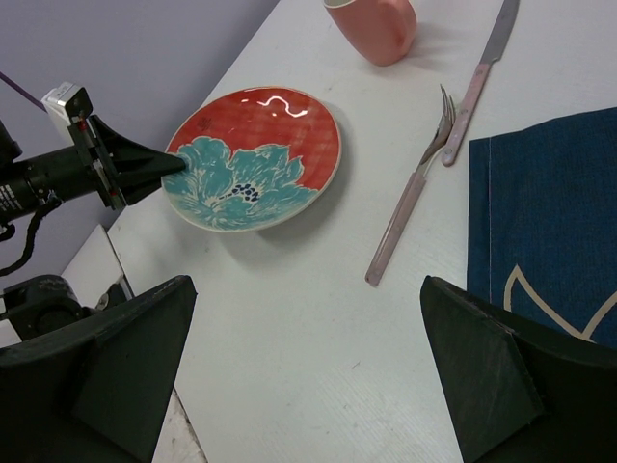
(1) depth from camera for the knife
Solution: About 384 mm
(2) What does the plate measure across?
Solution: About 210 mm
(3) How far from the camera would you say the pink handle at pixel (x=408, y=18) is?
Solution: About 404 mm
